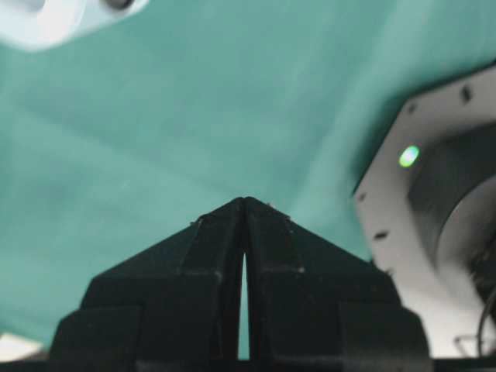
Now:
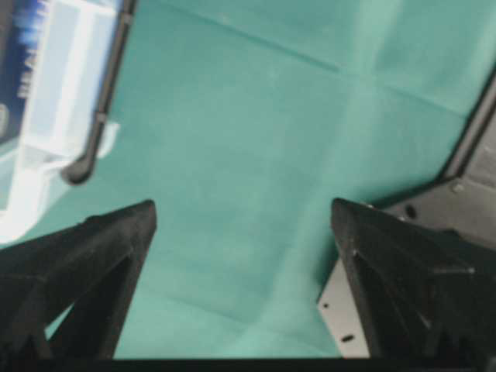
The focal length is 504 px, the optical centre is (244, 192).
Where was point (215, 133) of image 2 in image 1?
out of view
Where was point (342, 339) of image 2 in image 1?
[375, 236]
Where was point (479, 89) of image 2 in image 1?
out of view
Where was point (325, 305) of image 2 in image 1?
[361, 198]
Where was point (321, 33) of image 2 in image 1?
out of view
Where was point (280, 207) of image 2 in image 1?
[323, 89]
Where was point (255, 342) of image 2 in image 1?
hidden
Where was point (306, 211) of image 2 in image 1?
[351, 95]
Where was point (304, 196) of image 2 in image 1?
[351, 78]
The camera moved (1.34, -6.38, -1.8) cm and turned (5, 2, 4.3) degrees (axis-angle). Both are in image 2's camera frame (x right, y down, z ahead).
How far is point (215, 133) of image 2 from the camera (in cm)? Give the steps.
Same point in image 1: out of view, so can't triangulate
Depth ~ 40.8 cm
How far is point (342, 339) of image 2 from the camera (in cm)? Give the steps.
Same point in image 1: (375, 236)
Lens distortion: small
Corrected for the turn = (375, 236) rotated by (-5, -2, -4.3) degrees = (362, 271)
Parallax in y = 271 - 339 = -68 px
Pixels from centre = 271 - 192 = 79 px
Depth = (focal length * move down - pixels from centre * move ahead) / parallax = (504 * (-6.38) - 79 * (-1.8)) / (-68) = (-3215.52 - (-142.2)) / (-68) = -3073.32 / (-68) = 45.2 cm
